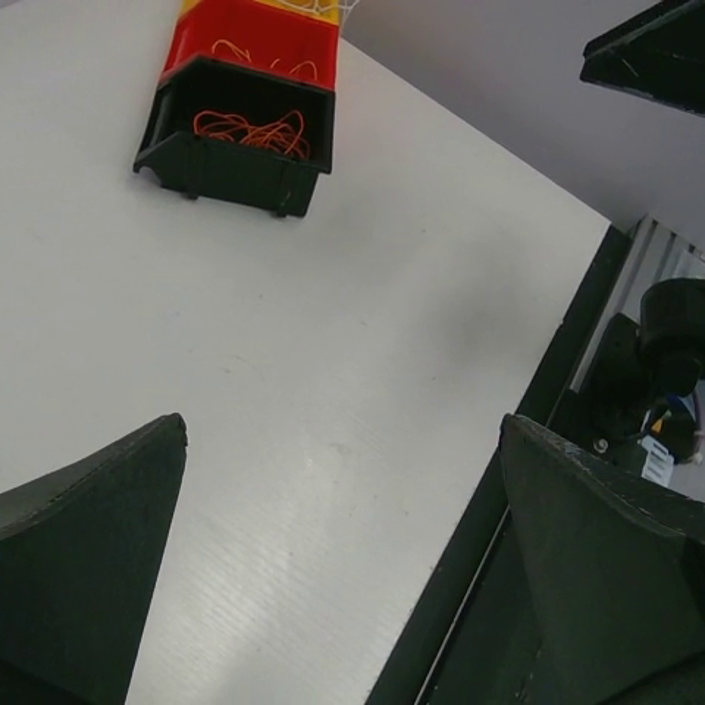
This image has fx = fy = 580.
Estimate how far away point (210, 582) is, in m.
0.406
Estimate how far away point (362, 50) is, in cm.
83.9
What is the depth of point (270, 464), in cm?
46.0
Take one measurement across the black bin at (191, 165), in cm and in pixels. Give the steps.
True size ≈ 13.5 cm
Edges: (224, 199), (258, 72)
Size in pixels = sqrt((258 - 224)^2 + (199 - 72)^2) = 131 px
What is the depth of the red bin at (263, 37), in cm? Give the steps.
True size ≈ 18.0 cm
Edges: (174, 39), (337, 47)
Size in pixels = sqrt((337 - 174)^2 + (47 - 39)^2) = 163 px
Depth = focal length * true size / size in pixels = 580 * 18.0 / 163 = 64.0 cm
